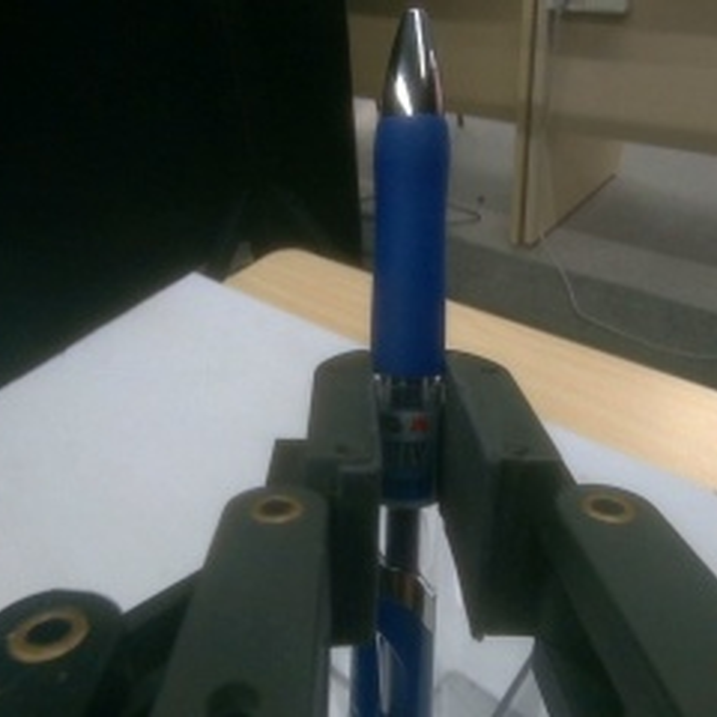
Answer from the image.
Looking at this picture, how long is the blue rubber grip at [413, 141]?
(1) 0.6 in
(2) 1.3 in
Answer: (2) 1.3 in
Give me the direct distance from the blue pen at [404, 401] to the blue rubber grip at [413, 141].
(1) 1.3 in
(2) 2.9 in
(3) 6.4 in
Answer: (1) 1.3 in
